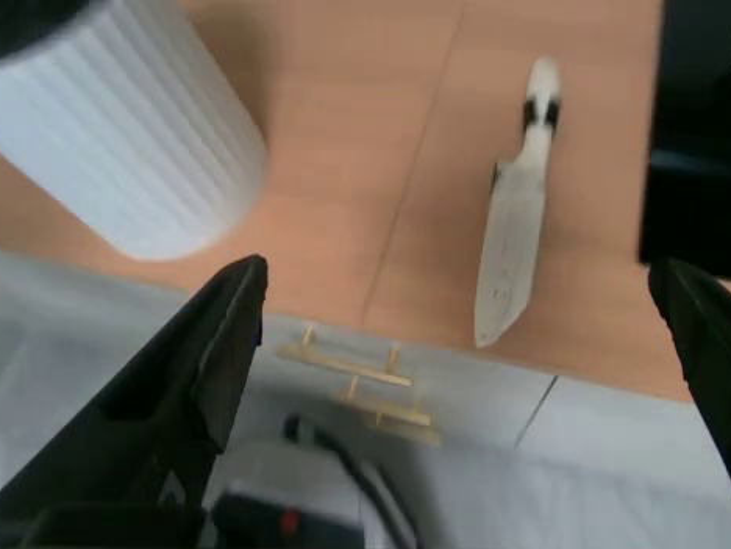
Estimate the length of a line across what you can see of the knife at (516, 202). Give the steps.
Actual span ≈ 4.2 cm
Edges: (492, 198), (544, 207)
Span in the image = √((544 − 492)² + (207 − 198)²) = 53 px
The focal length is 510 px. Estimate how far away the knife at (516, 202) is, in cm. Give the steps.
Distance = focal length × actual span ÷ span in the image = 510 × 4.2 ÷ 53 = 40.4 cm
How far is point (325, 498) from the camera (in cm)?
111.3
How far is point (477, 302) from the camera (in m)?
0.388
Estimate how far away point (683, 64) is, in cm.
45.3
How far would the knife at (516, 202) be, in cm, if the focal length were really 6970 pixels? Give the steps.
Distance = focal length × actual span ÷ span in the image = 6970 × 4.2 ÷ 53 = 552.3 cm
